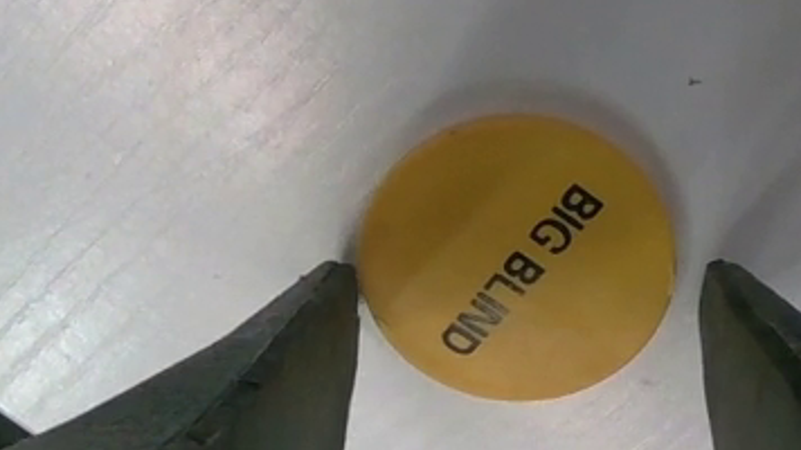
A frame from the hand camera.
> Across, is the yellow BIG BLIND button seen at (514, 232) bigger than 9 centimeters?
No.
